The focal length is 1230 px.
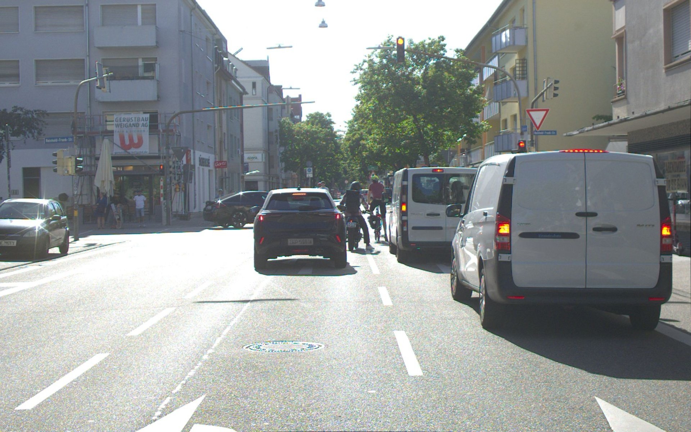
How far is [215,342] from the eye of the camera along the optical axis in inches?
485

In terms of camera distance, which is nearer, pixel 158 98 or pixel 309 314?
pixel 309 314

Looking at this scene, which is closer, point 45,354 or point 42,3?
point 45,354

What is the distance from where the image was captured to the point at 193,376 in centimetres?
1009

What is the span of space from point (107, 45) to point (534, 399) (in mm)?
59045

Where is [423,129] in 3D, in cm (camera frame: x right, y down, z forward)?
(485, -495, 7435)

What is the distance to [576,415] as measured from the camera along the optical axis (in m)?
8.15

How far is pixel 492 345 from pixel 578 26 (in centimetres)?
5569

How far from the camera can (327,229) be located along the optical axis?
23.1m

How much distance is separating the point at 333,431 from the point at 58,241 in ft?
77.3

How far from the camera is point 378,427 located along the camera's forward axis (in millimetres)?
7715

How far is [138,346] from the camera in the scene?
12.0 meters

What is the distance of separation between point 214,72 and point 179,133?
1178cm

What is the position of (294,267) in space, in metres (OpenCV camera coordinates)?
(-0.93, 1.06, 23.48)

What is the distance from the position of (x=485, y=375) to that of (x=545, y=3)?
57392 mm

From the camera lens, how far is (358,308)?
15424 millimetres

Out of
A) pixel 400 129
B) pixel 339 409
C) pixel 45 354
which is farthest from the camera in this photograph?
pixel 400 129

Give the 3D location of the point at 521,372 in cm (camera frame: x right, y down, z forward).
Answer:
(147, 132, 1019)

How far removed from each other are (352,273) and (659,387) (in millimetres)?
12626

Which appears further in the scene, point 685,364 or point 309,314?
point 309,314

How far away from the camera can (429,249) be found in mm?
25369

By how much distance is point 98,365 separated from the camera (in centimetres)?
1071

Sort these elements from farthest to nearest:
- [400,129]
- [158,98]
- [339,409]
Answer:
[400,129]
[158,98]
[339,409]
